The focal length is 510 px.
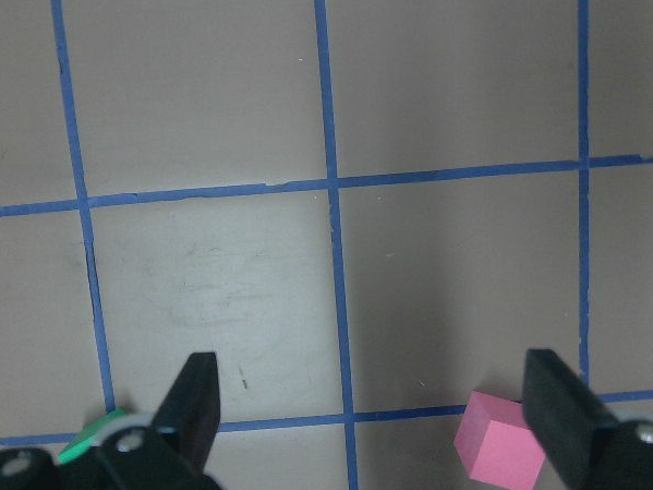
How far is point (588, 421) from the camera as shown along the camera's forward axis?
0.11 m

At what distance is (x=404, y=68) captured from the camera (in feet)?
1.51

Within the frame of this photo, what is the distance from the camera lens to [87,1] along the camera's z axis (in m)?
0.45

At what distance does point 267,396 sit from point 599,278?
13.53 inches

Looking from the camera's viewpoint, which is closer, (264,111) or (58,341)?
(264,111)

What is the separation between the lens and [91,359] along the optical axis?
504mm

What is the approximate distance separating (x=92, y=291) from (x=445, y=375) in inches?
13.91

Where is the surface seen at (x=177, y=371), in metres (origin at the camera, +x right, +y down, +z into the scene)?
(-0.147, 0.124, 0.505)

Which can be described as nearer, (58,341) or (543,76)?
(543,76)

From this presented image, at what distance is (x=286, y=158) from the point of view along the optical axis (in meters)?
0.47

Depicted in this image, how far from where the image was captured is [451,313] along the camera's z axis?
496 millimetres

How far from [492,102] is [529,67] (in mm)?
45

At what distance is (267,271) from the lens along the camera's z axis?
490 mm

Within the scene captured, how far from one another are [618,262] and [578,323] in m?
0.07

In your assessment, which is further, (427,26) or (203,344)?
(203,344)

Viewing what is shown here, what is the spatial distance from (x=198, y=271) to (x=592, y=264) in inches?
14.91

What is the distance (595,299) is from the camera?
0.49 meters

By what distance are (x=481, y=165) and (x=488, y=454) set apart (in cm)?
26.0

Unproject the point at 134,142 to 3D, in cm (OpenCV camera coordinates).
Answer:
(-17.7, -9.5, 47.2)

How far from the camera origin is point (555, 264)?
488 mm

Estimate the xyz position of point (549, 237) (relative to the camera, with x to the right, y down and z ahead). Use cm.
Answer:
(21.4, -0.7, 48.4)
